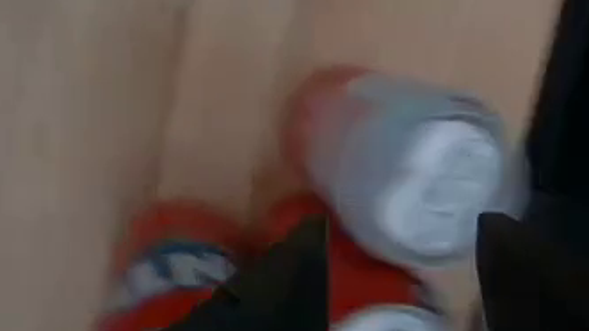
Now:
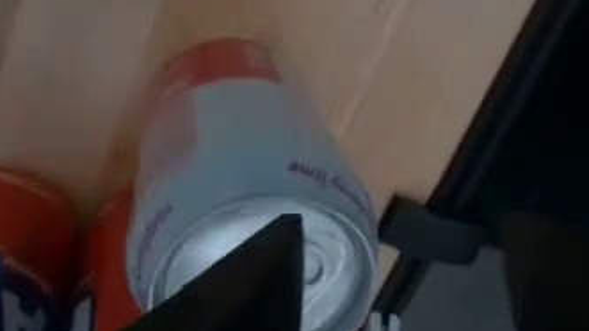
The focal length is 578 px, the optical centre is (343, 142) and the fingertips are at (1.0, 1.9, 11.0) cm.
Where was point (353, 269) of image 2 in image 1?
[498, 174]
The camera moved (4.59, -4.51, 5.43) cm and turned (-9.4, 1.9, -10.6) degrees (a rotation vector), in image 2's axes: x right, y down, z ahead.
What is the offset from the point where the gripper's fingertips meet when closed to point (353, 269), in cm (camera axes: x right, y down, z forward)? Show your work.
Same point in image 1: (498, 174)
Lens distortion: small
Corrected for the turn = (498, 174) rotated by (9.4, -1.9, 10.6) degrees = (478, 106)
Shift in y = 106 - 269 = -163 px
Pixels from centre = 106 - 142 = -36 px
Depth = (focal length × move down - pixels from centre × move ahead) / shift = (578 × (-4.51) - (-36) × 5.43) / (-163) = (-2606.78 - (-195.48)) / (-163) = -2411.3 / (-163) = 14.8 cm
Right of the camera = (x - centre x) × depth / focal length = (353 - 343) × 14.8 / 578 = 0.3 cm
Down from the camera = (y - centre y) × depth / focal length = (269 - 142) × 14.8 / 578 = 3.3 cm
From the fingertips = (right, down, depth) - fingertips = (0.3, 3.3, 14.8) - (1.0, 1.9, 11.0) = (-0.7, 1.4, 3.8) cm
Between the fingers? no
